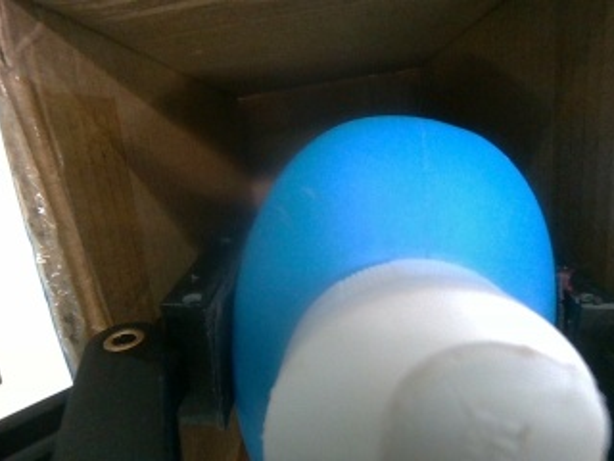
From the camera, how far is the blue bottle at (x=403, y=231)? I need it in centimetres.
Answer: Its depth is about 7.0 centimetres.
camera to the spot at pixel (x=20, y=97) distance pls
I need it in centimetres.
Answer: I'd estimate 6.4 centimetres.
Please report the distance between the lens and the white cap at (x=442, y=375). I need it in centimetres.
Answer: I'd estimate 4.6 centimetres.
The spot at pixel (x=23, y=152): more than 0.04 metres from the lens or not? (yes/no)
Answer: yes
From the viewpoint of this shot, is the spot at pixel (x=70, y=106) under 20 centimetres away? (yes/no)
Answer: yes
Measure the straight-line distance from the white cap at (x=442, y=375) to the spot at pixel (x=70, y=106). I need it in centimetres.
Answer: ~7.4 centimetres
